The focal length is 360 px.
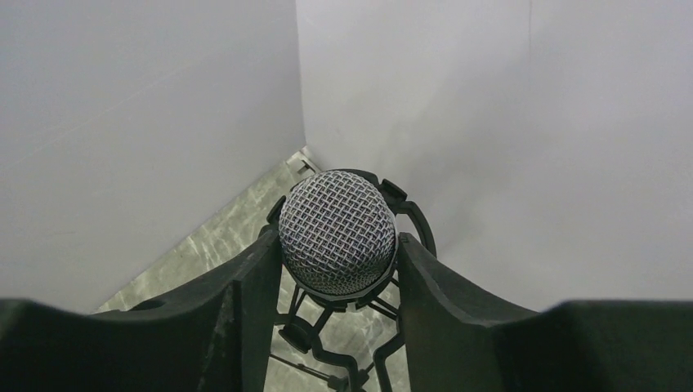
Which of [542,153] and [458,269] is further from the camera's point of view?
[458,269]

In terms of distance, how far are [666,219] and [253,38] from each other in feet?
1.06

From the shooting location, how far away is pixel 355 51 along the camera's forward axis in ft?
0.99

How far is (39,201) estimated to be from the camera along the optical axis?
264mm

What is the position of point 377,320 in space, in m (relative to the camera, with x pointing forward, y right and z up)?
(0.435, 0.030, -0.155)

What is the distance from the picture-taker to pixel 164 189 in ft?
1.20

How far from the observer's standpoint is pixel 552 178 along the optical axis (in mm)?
238

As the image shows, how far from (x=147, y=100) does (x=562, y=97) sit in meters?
0.29

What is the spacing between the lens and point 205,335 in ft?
0.22

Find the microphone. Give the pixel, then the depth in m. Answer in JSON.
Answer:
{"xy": [338, 233], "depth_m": 0.128}

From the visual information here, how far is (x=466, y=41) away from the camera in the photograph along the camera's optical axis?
0.709ft

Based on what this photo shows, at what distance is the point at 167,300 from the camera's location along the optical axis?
0.08 metres

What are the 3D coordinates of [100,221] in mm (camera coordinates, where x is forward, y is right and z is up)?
(326, -234, -25)

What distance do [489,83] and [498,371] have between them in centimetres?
21.2

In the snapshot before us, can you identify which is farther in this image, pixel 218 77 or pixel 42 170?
pixel 218 77

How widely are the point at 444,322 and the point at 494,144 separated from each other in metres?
0.22

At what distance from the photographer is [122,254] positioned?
0.38 metres

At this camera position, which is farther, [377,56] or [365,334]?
[365,334]
